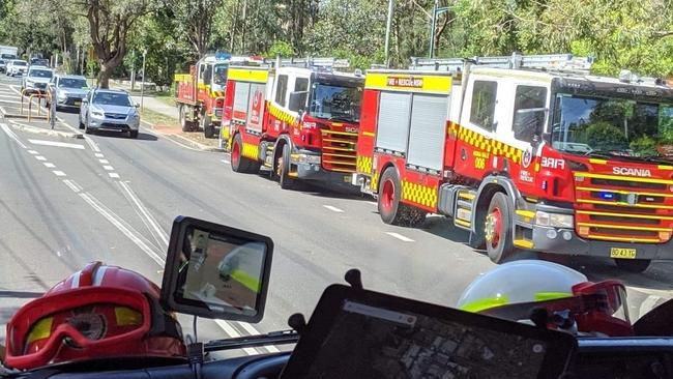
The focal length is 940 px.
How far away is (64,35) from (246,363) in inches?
3209

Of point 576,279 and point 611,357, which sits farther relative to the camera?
point 576,279

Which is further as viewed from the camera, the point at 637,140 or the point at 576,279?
the point at 637,140

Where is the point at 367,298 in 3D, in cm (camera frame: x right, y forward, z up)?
(6, 197, -23)

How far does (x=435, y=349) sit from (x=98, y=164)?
67.3 ft

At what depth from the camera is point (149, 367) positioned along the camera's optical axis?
2461mm

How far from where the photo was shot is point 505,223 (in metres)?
13.0

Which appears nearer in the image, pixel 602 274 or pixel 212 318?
pixel 212 318

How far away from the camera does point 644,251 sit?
12.8 metres

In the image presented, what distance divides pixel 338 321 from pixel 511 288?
1028 millimetres

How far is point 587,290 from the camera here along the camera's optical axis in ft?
9.65

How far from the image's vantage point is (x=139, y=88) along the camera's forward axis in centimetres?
7119

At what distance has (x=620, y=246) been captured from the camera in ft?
41.7

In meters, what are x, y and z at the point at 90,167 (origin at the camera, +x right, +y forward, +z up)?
(-5.39, 20.62, 0.49)

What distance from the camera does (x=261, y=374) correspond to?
7.82 feet

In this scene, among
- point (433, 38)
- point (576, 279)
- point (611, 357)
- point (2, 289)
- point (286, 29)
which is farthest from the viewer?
point (286, 29)

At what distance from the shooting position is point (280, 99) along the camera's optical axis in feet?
72.7

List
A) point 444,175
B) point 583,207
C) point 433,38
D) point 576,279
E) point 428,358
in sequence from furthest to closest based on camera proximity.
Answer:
point 433,38 → point 444,175 → point 583,207 → point 576,279 → point 428,358

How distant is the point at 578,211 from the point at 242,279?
33.9 feet

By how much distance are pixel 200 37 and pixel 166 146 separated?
2360 cm

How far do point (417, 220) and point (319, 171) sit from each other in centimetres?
405

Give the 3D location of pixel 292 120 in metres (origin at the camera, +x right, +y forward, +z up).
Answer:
(-0.98, 20.95, 1.53)

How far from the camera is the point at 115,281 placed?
2693 mm
